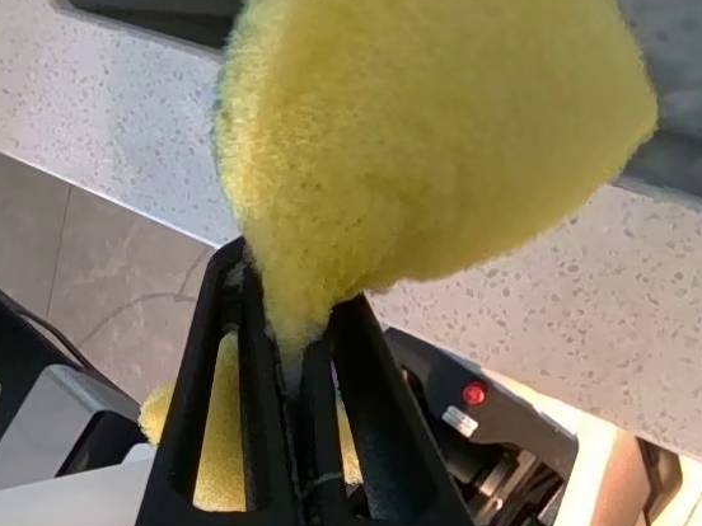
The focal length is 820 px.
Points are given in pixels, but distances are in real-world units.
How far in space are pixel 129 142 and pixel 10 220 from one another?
1.407 metres

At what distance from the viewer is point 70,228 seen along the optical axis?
1.663 m

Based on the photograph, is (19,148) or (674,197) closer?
(674,197)

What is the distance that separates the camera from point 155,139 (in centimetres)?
46.0

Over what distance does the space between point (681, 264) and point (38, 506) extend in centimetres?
29.2

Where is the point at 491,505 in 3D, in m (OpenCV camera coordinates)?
(0.182, 0.325, 1.136)

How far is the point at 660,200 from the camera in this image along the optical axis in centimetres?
36.1

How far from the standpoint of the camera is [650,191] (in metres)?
0.364

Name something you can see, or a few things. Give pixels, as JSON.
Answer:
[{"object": "sponge", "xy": [425, 83]}]

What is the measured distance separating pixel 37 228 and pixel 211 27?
50.35 inches

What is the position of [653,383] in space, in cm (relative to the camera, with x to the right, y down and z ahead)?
(12.4, 5.1, 37.3)

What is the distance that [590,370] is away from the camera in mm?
382

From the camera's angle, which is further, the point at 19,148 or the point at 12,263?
the point at 12,263

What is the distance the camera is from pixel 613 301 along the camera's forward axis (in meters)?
0.374

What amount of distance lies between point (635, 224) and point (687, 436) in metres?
0.092

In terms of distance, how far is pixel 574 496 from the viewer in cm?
104.4

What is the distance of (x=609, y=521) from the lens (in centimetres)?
102.5
